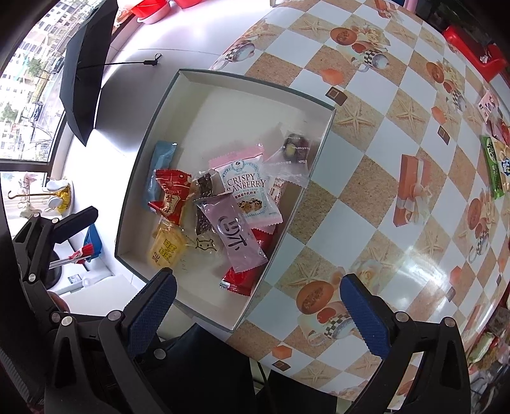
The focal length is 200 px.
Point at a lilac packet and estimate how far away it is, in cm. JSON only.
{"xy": [236, 235], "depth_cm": 18.9}
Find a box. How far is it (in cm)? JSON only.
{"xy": [255, 85], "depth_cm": 19.3}
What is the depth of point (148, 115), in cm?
87.1
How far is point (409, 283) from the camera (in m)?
0.197
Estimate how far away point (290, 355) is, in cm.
23.6
